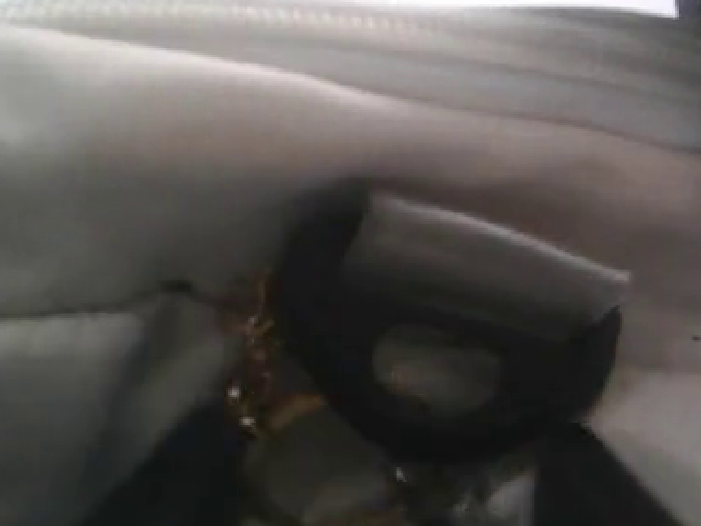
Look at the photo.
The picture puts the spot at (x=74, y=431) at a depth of four inches.
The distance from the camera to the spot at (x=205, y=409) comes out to four inches.
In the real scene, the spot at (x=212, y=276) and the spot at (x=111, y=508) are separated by one inch, point to point.
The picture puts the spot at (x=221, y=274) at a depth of four inches.
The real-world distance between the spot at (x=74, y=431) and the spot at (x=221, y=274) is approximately one inch.
